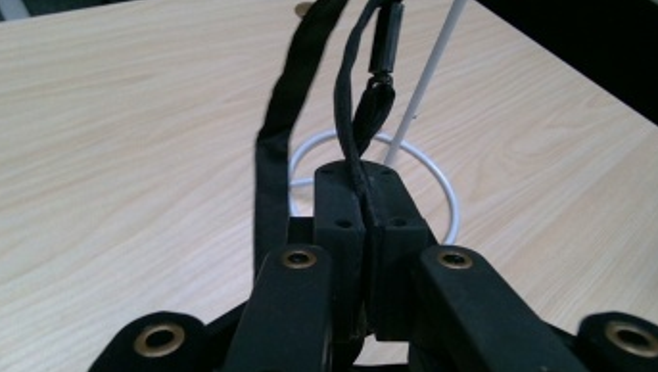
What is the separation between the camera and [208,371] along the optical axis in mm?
62

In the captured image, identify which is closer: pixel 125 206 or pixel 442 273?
pixel 442 273

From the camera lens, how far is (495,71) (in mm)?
486

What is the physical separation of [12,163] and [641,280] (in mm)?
477

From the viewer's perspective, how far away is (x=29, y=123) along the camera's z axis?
303 millimetres

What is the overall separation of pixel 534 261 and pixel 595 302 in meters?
0.051

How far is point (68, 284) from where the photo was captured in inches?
9.32

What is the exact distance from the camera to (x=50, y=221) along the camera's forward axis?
25.8cm

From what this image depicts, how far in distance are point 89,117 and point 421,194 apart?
10.48 inches

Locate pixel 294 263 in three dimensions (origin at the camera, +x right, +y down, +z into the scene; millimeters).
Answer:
(-6, 15, 78)

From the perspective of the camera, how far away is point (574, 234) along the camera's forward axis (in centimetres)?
34.8

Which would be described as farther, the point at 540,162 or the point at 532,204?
the point at 540,162

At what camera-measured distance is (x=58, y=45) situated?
0.362 meters

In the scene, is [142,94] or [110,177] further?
[142,94]

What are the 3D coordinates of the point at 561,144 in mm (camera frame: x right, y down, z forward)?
(235, -42, 423)

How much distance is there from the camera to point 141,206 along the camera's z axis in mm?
279

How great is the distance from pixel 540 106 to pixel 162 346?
1.607 feet
